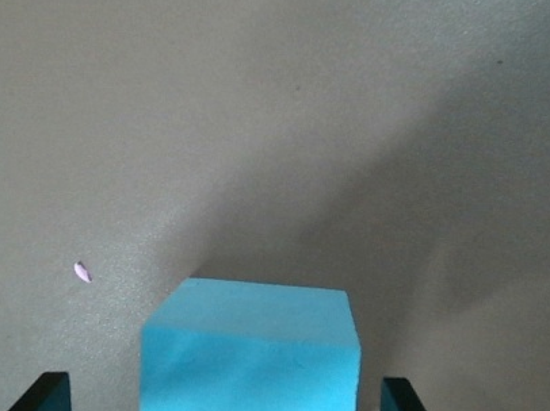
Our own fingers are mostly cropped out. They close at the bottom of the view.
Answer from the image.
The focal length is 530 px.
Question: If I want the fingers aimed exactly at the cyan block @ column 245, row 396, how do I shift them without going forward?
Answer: 0.7 cm to the right / 1.1 cm up.

